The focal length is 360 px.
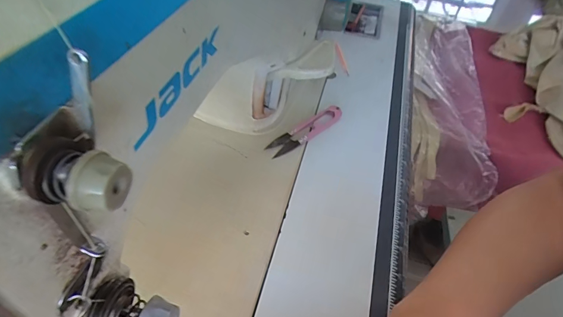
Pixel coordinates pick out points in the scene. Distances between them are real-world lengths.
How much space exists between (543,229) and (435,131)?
42.6cm

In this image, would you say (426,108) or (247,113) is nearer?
(247,113)

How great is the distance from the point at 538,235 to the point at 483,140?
0.432 metres

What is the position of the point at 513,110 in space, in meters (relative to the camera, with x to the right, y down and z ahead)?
(0.470, -0.097, 0.737)

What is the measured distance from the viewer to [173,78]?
153 millimetres

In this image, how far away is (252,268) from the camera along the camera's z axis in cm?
28.7

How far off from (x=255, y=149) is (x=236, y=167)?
0.098 ft

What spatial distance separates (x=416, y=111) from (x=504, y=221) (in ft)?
1.375

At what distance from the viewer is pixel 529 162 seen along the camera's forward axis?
2.195 ft

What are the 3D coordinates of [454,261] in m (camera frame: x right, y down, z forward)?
(0.130, 0.077, 0.273)

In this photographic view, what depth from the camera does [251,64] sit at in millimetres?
309

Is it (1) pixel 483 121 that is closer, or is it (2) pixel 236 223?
(2) pixel 236 223

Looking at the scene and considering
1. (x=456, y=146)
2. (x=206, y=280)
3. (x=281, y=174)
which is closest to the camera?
(x=206, y=280)

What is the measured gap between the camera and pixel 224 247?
0.302m

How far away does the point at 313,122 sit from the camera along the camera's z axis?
1.320 feet

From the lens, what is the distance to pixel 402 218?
333 millimetres

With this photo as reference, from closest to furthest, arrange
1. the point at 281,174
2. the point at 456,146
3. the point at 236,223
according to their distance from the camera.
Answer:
the point at 236,223 < the point at 281,174 < the point at 456,146

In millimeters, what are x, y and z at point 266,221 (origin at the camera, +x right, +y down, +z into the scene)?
(-13, 55, 319)

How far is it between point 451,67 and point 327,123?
529mm

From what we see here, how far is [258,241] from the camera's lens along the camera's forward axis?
0.306 metres

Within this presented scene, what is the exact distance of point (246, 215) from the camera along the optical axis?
1.064 feet

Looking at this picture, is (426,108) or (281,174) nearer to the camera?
(281,174)

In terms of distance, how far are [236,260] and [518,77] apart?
825 millimetres
